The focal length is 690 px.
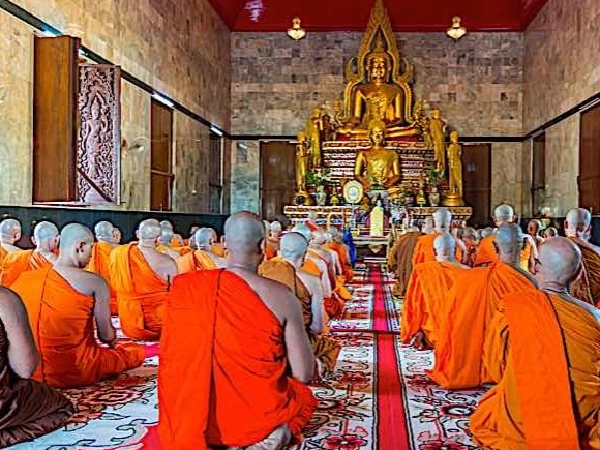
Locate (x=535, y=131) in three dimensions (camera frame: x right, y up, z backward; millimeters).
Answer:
(6016, 2381, -17330)

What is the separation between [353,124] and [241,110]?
321 centimetres

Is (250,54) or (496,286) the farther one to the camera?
(250,54)

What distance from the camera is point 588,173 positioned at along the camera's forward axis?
13.0 meters

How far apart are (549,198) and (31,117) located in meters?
11.5

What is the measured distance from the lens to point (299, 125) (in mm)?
19870

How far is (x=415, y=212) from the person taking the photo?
17.3 meters

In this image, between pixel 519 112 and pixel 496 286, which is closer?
pixel 496 286

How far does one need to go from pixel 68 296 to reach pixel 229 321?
1743 mm

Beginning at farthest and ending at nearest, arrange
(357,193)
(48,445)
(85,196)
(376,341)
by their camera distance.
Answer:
(357,193) > (85,196) > (376,341) > (48,445)

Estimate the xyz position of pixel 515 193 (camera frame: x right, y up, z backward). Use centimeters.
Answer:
(597, 86, -1880)

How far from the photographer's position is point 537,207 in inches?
679

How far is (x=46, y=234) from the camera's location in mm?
5336

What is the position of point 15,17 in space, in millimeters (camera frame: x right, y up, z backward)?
(-3332, 2443, -8459)

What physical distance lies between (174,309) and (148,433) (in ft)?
2.82

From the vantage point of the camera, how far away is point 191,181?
16.1m

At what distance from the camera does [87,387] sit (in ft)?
16.2

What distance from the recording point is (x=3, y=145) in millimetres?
8274

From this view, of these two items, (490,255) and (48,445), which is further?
(490,255)

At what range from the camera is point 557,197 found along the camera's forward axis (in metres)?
15.2

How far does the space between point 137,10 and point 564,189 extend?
30.7 ft

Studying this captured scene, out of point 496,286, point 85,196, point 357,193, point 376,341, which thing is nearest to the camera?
point 496,286

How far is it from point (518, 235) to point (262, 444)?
2152 millimetres
